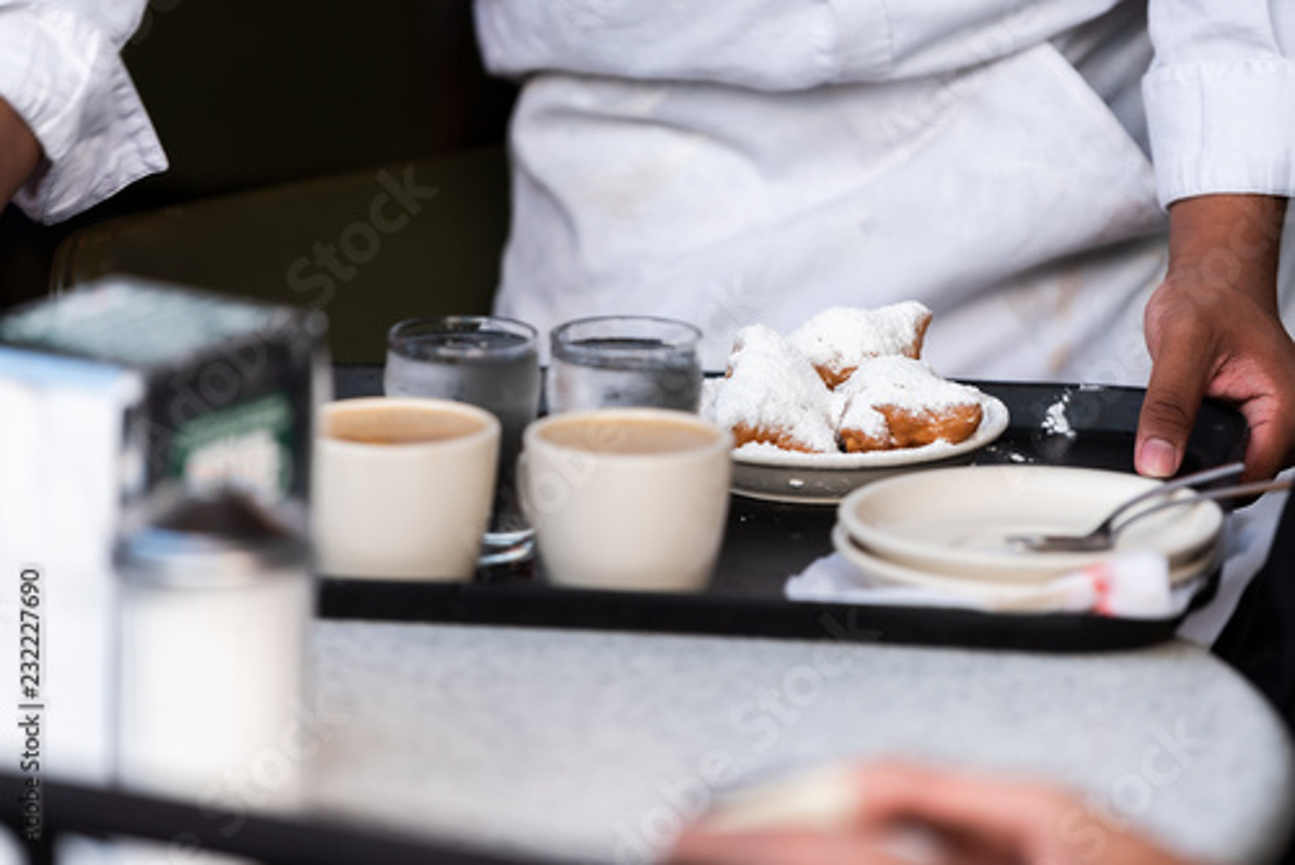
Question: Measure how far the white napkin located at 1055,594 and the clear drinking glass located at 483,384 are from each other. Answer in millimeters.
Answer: approx. 280 mm

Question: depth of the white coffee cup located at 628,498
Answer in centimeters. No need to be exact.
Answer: approx. 106 cm

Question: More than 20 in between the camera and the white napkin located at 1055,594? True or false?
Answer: true

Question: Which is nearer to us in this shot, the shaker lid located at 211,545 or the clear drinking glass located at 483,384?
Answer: the shaker lid

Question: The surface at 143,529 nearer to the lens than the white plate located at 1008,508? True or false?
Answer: true

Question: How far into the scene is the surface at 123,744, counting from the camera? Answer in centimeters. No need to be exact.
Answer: approx. 87 cm

